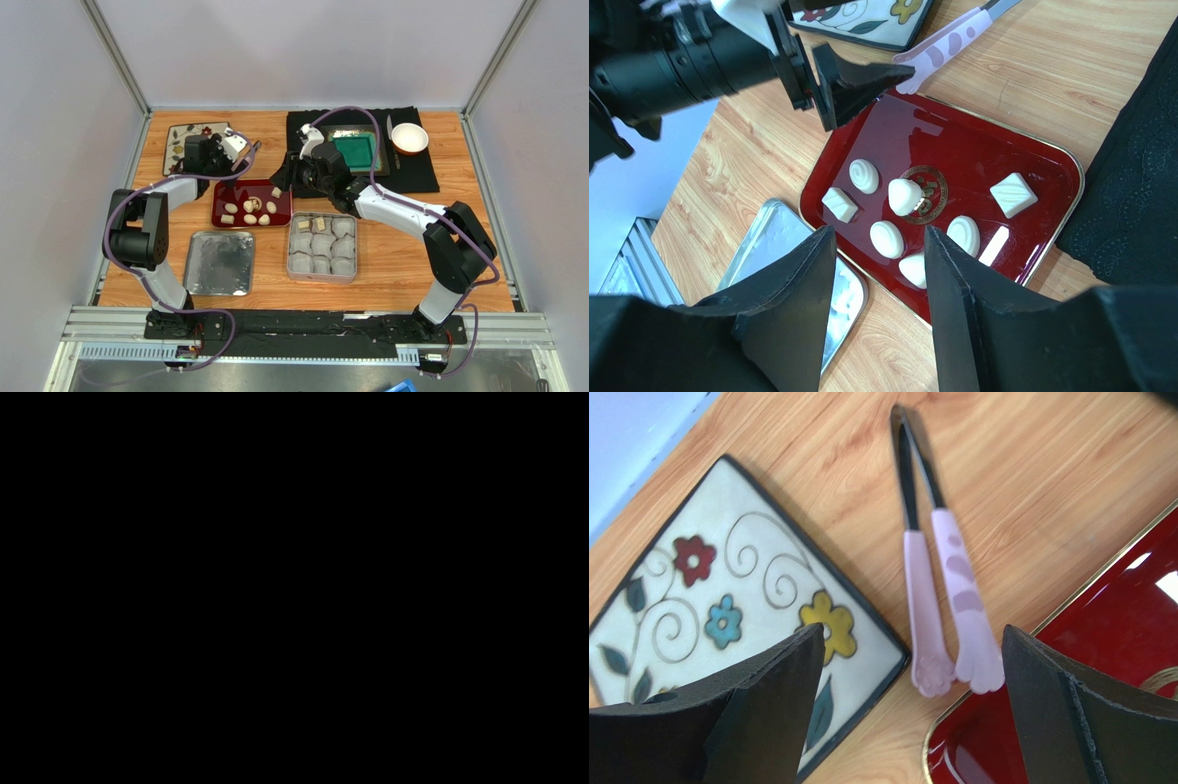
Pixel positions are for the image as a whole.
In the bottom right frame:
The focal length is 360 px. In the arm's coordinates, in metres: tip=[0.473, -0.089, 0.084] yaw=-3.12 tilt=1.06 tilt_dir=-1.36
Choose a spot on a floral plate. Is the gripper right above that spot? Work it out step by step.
Floral plate: pixel (725, 596)
Going straight down, the gripper lands at: (951, 640)
Offset right in the image ≈ -0.163 m
Offset up in the image ≈ 0.031 m
Image right, in the arm's axes = (cos(yaw), sin(yaw)) = (cos(-3.12), sin(-3.12)) = (-1.000, -0.022)
Image up, in the arm's axes = (-sin(yaw), cos(yaw)) = (0.022, -1.000)
Move = offset right * image right + offset up * image up = -0.163 * (-1.000, -0.022) + 0.031 * (0.022, -1.000) = (0.164, -0.027) m
New position = tip + move = (0.473, -0.089) + (0.164, -0.027) = (0.637, -0.116) m
Distance to move = sqrt(0.164^2 + (-0.027)^2) = 0.166 m
Lined up (within 0.02 m)? 0.166 >= 0.02, so no
